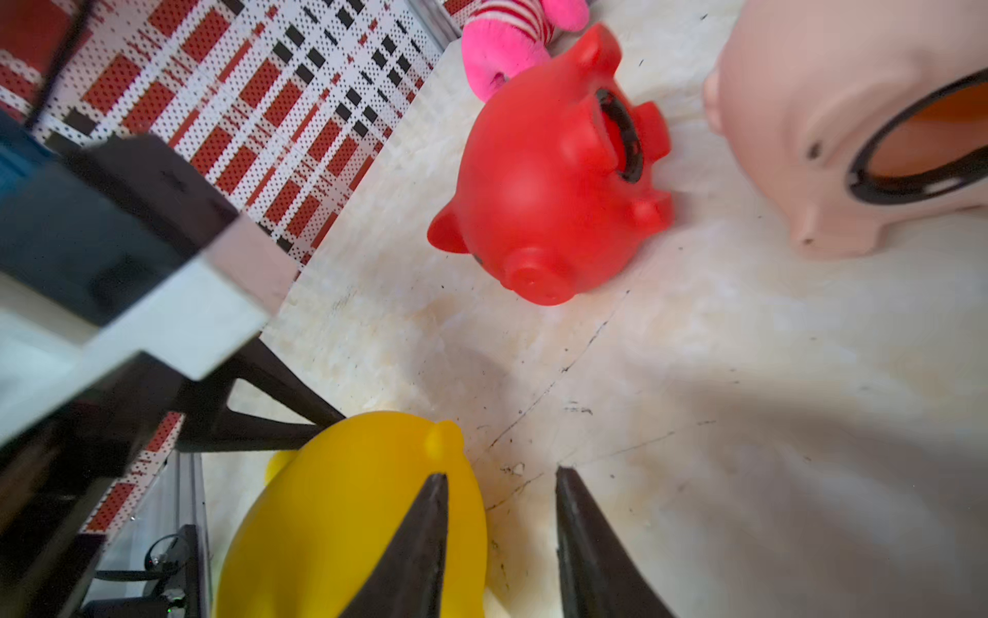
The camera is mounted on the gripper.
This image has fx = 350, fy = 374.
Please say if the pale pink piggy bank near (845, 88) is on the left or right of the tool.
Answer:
Hmm, right.
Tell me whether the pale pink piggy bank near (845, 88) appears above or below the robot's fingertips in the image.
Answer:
In the image, the pale pink piggy bank near (845, 88) is above the robot's fingertips.
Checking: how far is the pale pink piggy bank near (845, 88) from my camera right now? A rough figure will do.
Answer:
About 9 cm.
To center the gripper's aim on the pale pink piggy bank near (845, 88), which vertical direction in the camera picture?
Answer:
Nudge it up.
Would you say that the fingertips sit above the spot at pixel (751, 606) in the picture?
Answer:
Yes.
